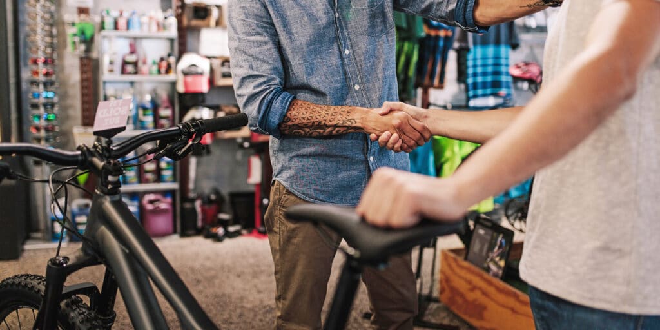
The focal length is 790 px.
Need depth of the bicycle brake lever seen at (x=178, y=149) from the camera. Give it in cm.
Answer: 187.0 centimeters, roughly.
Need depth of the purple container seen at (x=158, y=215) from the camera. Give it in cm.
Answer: 498.5 centimeters, roughly.
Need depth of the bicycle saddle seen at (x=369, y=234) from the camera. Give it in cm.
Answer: 119.3 centimeters, roughly.
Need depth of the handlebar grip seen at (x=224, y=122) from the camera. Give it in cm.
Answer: 192.8 centimeters, roughly.
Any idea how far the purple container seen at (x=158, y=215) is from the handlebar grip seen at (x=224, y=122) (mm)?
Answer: About 3197 millimeters.
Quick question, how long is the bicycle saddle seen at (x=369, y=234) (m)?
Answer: It's about 0.264 meters long.
